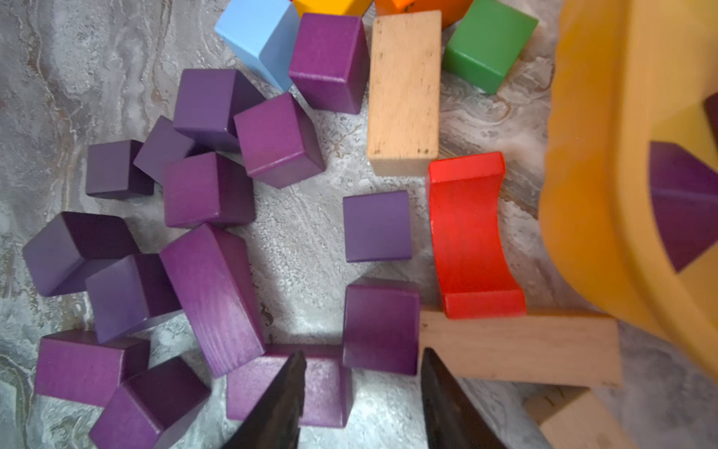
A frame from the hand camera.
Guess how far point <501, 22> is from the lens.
114 mm
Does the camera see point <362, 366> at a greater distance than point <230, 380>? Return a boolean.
false
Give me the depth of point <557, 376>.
98 mm
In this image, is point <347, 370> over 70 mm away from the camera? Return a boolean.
true
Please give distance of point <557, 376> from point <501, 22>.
142 mm
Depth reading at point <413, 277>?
125 mm
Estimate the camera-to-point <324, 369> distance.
114 mm
